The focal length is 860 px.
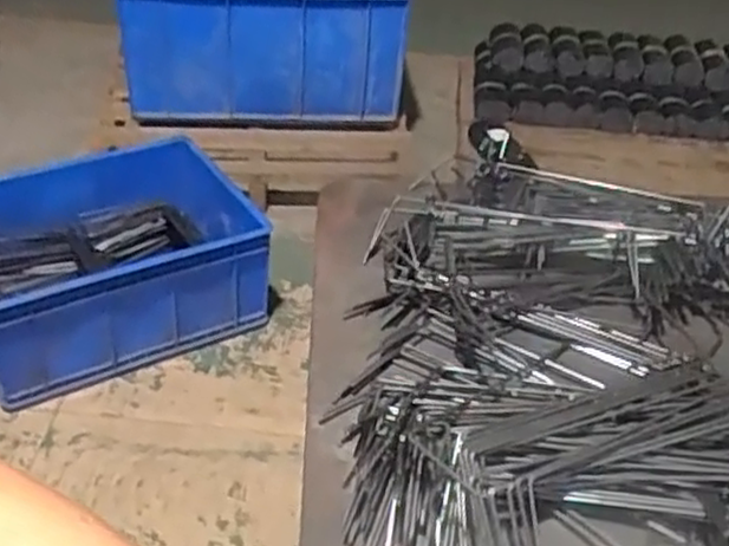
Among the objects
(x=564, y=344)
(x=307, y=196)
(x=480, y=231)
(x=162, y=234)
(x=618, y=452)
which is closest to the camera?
(x=618, y=452)

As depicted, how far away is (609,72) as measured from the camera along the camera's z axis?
7.172 ft

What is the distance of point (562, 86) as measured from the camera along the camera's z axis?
2.235m

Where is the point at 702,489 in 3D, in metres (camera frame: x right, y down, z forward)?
(0.194, 0.124, 0.498)

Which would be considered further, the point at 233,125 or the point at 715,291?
the point at 233,125

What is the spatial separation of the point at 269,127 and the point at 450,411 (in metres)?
1.642

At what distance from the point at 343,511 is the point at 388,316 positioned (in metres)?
0.163

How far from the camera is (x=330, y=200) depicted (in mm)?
763

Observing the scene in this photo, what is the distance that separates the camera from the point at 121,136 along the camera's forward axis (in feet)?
7.179

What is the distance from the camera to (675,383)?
56.1 centimetres

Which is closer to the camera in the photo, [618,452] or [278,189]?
[618,452]

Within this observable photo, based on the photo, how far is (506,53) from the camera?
2283 mm

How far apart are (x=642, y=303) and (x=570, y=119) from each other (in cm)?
166.0

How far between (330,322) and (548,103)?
171.3cm

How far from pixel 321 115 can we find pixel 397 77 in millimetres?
239

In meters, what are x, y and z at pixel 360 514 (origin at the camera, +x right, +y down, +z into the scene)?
(-0.002, 0.139, 0.500)

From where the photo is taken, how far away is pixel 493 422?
52.8 cm

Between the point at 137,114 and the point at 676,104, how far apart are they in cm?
134.4

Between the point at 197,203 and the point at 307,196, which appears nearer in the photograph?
the point at 197,203

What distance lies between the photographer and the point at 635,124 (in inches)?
83.79

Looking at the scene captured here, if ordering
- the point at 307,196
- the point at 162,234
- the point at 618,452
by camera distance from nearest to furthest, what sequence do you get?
1. the point at 618,452
2. the point at 162,234
3. the point at 307,196

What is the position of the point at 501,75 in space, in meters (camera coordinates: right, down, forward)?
(0.361, -0.521, 2.248)

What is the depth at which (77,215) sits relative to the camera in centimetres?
170.6
